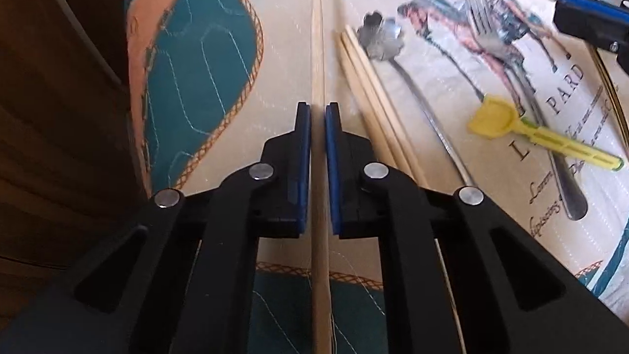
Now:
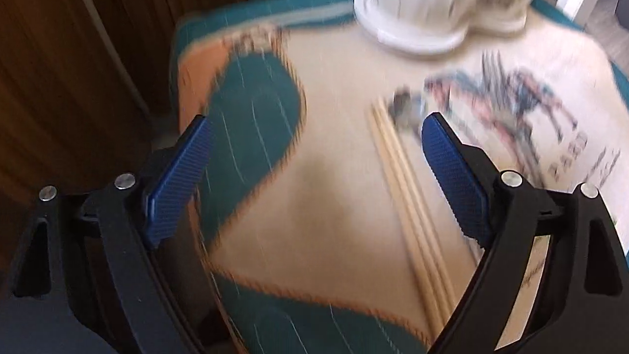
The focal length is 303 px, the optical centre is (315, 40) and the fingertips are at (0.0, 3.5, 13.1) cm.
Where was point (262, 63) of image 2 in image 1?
out of view
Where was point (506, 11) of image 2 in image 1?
out of view
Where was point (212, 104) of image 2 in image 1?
[158, 47]
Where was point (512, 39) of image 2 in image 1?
out of view
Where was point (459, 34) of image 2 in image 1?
out of view
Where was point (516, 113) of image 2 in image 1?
[504, 41]
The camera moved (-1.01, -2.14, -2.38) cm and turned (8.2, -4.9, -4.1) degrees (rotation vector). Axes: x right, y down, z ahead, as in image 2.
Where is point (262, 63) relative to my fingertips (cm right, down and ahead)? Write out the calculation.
In image 1: out of view, so can't triangulate
Estimated depth ≈ 21.6 cm
Right of the camera = (x - centre x) * depth / focal length = (262 - 315) * 21.6 / 303 = -3.8 cm
Down from the camera = (y - centre y) * depth / focal length = (63 - 40) * 21.6 / 303 = 1.6 cm
From the fingertips = (right, down, depth) - fingertips = (-3.8, 1.6, 21.6) - (0.0, 3.5, 13.1) = (-3.8, -1.9, 8.5) cm
Between the fingers? no
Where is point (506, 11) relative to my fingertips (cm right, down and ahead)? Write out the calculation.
In image 1: out of view, so can't triangulate
Estimated depth ≈ 22.3 cm
Right of the camera ≈ 16.6 cm
Down from the camera ≈ -2.5 cm
From the fingertips = (right, down, depth) - fingertips = (16.6, -2.5, 22.3) - (0.0, 3.5, 13.1) = (16.6, -6.0, 9.2) cm
Between the fingers? no
